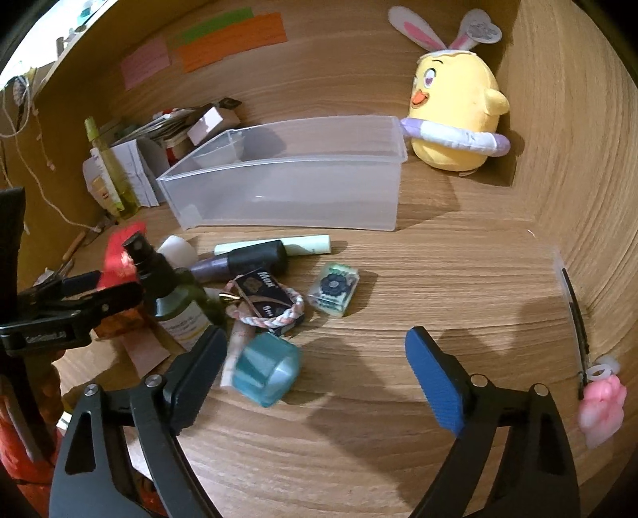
### If they were exactly equal in size, which would fill less of the frame: the yellow chick plush @ column 459, row 115 or the green spray bottle @ column 176, row 290?
the yellow chick plush

### If something is placed just right of the green spray bottle @ column 176, row 290 in the picture, is it on the side of the green spray bottle @ column 176, row 290 that faces the small soap-like block @ column 333, row 292?
yes

